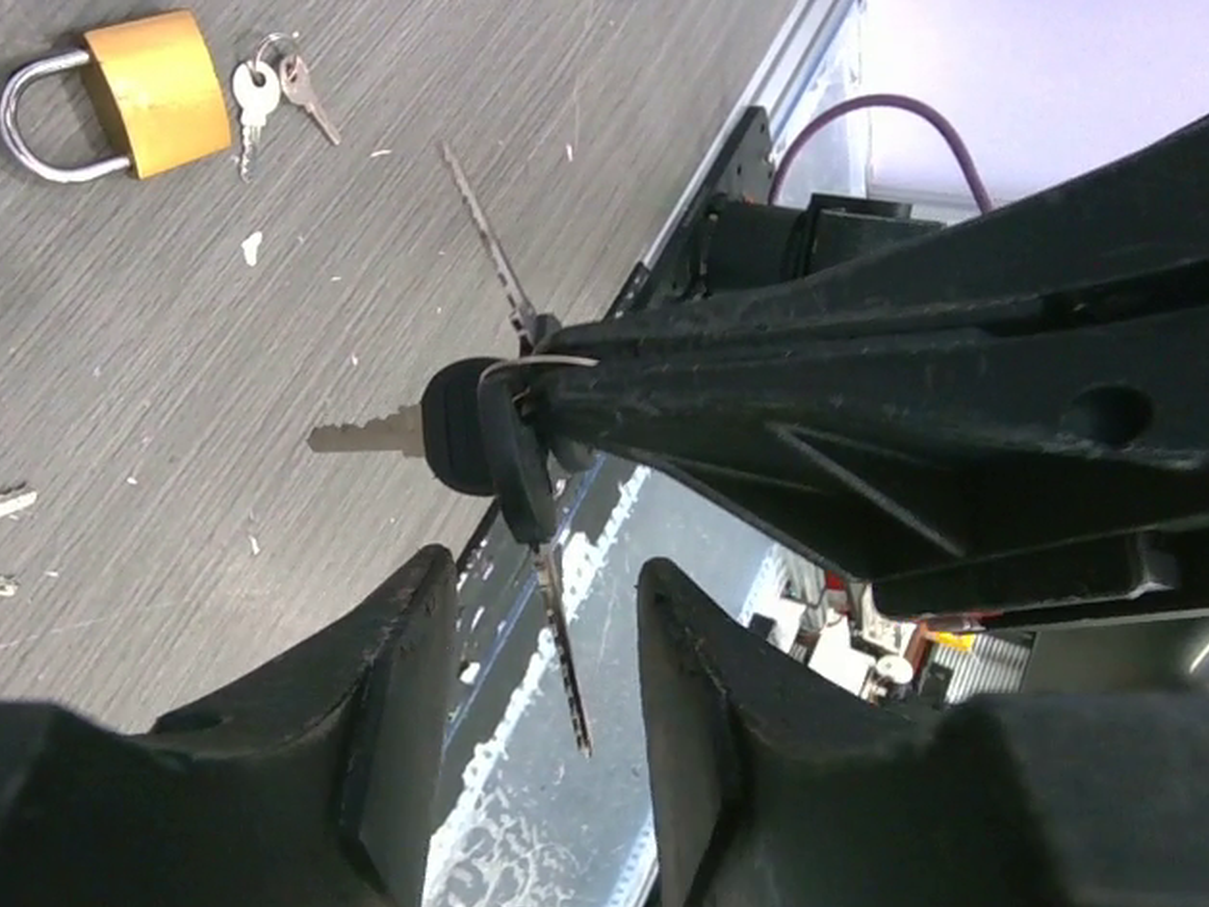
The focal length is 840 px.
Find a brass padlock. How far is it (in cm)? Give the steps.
Location: (154, 85)
Edges: (5, 142), (213, 72)
Size in the image = √((213 − 5)² + (142 − 72)²) = 219 px
Actual size ≈ 5.6 cm
Depth = focal length × actual size ÷ size in the image = 840 × 5.6 ÷ 219 = 21.5 cm
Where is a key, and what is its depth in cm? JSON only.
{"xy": [297, 76], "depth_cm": 26.3}
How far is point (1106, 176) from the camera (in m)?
0.114
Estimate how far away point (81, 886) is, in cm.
3.8
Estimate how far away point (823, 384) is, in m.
0.119
